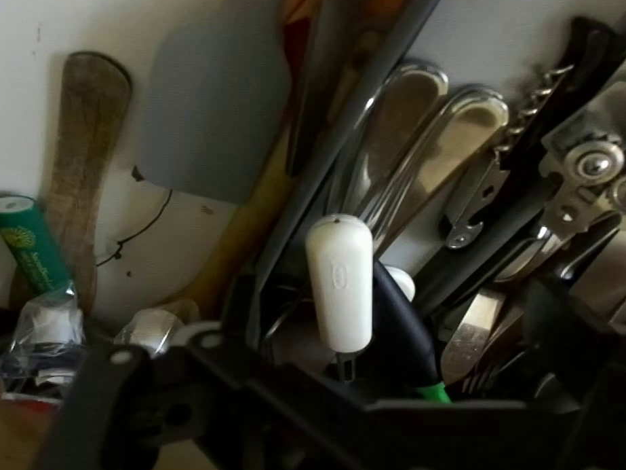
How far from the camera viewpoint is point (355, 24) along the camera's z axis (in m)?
0.181

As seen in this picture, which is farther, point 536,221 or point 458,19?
point 536,221

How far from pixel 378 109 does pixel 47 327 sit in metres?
0.213

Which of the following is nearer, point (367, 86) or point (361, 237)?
point (367, 86)

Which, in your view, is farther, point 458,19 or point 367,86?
point 458,19

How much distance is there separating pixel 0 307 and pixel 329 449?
12.74 inches

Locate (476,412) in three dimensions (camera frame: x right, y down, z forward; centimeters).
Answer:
(3.1, 3.4, 9.5)

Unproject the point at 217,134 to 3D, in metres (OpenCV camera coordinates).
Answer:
(-0.041, -0.043, 0.209)

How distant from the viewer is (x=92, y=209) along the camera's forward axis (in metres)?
0.258

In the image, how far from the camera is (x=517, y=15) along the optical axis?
18.1 cm

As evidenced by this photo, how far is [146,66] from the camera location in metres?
0.202

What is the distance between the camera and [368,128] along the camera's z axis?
8.35 inches

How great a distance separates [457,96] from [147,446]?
0.167 m

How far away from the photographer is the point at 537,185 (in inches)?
9.13

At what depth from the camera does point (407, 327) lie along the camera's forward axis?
0.286m

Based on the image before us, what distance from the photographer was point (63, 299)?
27.3 cm

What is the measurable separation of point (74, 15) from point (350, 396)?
27.5 cm
